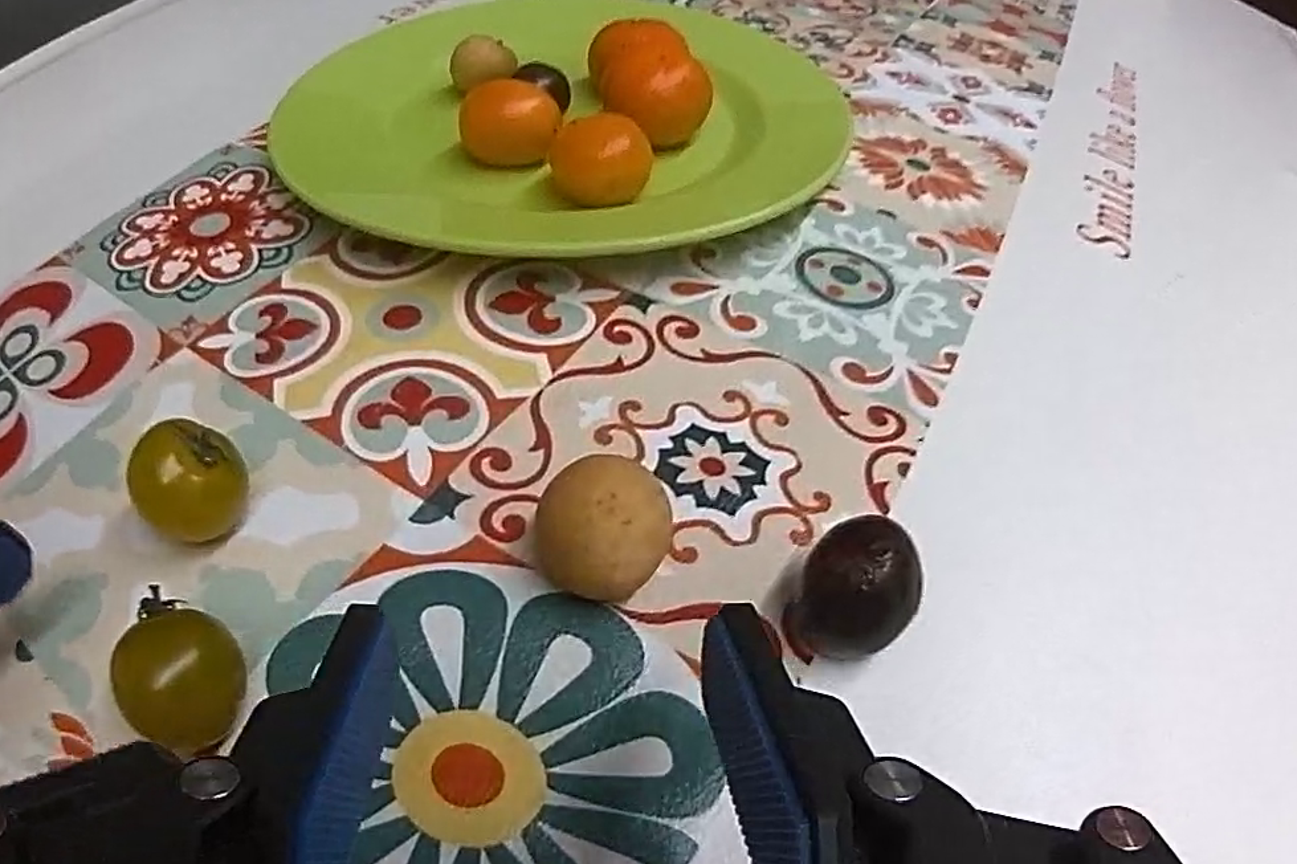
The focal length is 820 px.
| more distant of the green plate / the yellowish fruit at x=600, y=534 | green plate |
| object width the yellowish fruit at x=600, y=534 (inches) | 1.1 |
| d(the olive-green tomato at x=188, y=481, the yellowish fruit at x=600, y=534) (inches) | 3.6 |
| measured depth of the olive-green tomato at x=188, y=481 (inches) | 6.6 |
